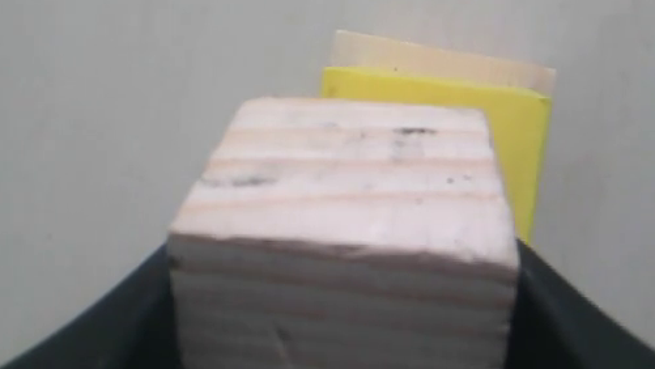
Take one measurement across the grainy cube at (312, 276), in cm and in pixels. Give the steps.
Real size: about 4.5 cm
Edges: (170, 276), (515, 276)
Apparent size = 515 - 170 = 345 px
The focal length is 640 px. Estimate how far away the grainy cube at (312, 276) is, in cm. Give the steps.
Distance = focal length * real size / apparent size = 640 * 4.5 / 345 = 8.3 cm
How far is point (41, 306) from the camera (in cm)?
35.5
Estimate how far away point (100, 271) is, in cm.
34.7
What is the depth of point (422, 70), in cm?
22.5
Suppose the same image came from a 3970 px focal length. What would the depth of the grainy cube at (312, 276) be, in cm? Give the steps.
Distance = focal length * real size / apparent size = 3970 * 4.5 / 345 = 51.8 cm
